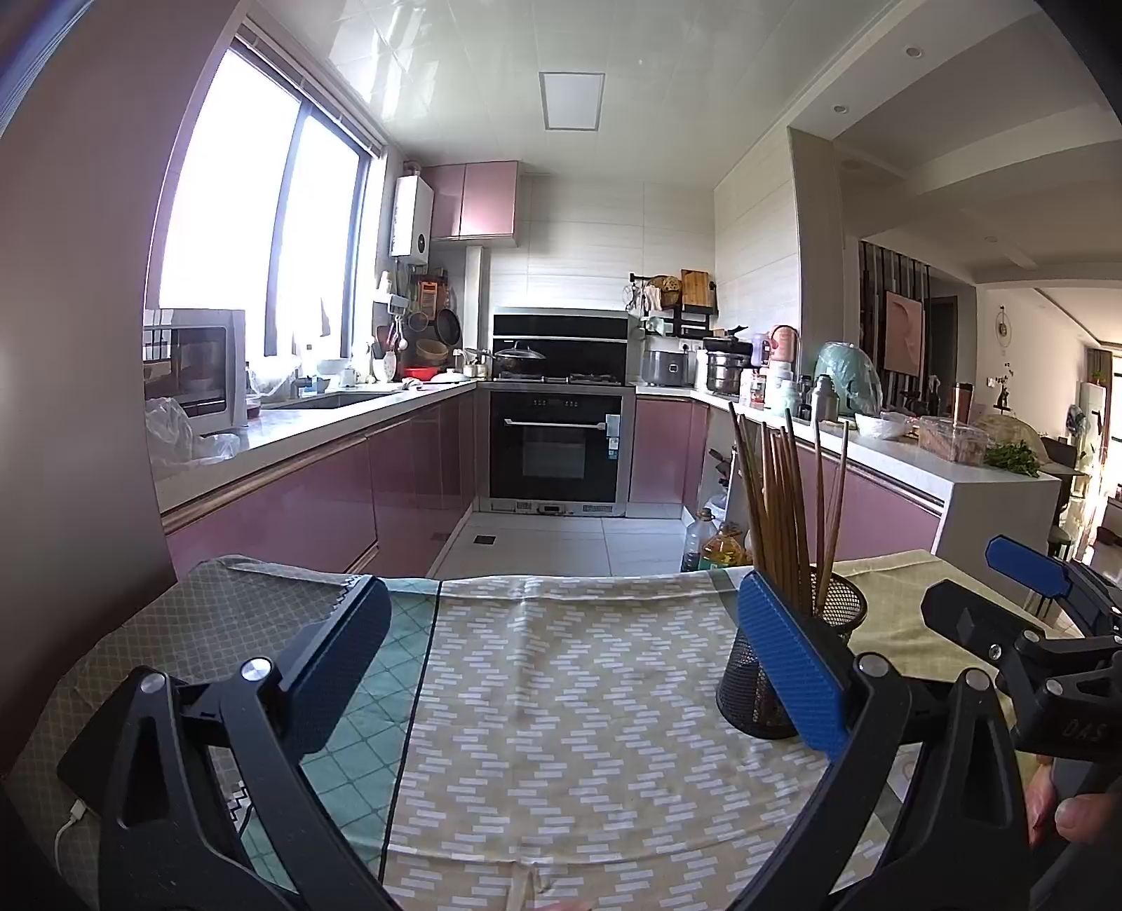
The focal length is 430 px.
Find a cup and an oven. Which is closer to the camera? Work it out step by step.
Cup: at (748, 689), depth ≈ 23.1 cm
Oven: at (557, 448), depth ≈ 247.3 cm
Comparison: 23.1 < 247.3
Answer: cup
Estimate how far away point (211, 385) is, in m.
0.61
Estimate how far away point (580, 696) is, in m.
0.27
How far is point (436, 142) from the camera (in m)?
2.01
